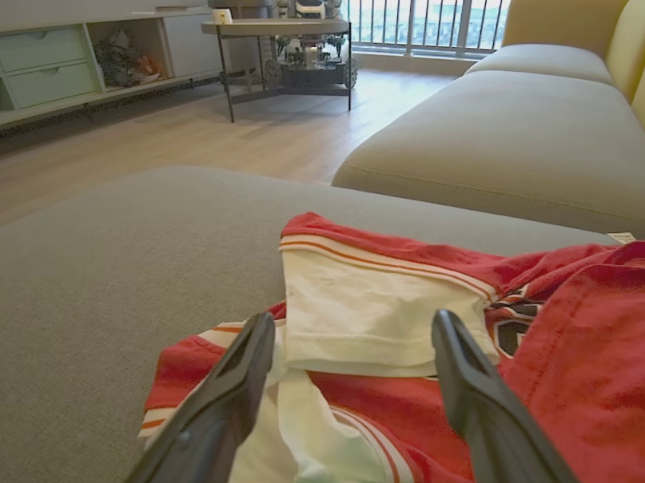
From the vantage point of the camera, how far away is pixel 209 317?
0.292 metres

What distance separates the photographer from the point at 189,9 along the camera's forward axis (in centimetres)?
258.8

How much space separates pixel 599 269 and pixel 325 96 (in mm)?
2781

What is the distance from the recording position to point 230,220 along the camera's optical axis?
16.72 inches

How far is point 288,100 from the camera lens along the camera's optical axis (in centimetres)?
277.6

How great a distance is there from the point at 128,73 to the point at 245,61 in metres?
1.091

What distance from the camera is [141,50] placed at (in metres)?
2.595

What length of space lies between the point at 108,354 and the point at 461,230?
32.5 cm

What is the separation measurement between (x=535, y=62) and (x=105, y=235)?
175.0cm

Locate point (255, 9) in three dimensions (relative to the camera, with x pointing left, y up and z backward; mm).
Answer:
(464, 1611, -2975)

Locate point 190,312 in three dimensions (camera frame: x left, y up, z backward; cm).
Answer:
(9.9, -5.4, -29.9)

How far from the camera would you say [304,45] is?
122.51 inches

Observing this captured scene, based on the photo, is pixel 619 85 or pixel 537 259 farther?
pixel 619 85

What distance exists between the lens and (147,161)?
1.787 meters

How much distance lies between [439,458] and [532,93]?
1.166m

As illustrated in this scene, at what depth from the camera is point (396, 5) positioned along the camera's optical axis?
12.532 feet

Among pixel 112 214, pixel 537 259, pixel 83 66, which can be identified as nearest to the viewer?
pixel 537 259

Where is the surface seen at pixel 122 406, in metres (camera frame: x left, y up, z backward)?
(0.122, -0.101, -0.235)

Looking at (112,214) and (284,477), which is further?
(112,214)

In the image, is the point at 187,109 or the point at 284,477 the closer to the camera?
the point at 284,477

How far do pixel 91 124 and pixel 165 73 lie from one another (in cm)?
53.5

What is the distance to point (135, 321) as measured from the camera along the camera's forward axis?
0.295 metres

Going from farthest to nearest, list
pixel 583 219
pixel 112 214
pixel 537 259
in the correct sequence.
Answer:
pixel 583 219 → pixel 112 214 → pixel 537 259
